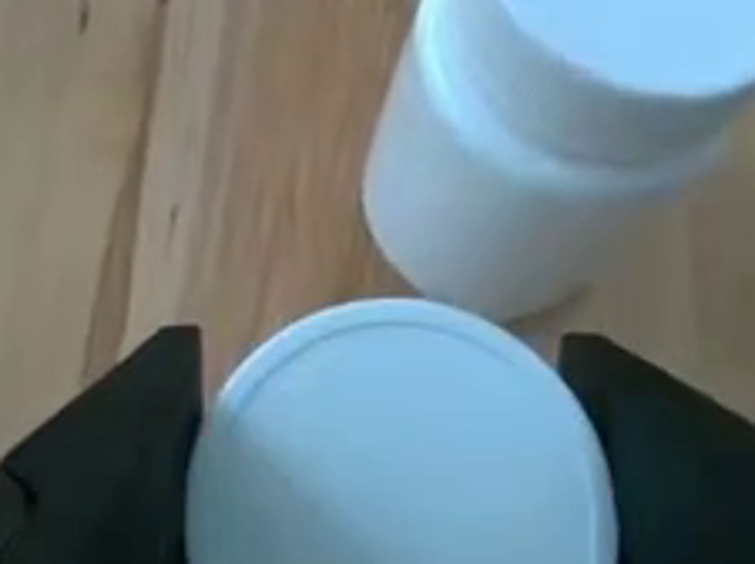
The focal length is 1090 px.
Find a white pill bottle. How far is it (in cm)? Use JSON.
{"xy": [400, 525], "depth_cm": 8.6}
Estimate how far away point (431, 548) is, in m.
0.086
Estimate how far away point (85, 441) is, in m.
0.079
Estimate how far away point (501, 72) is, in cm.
11.4
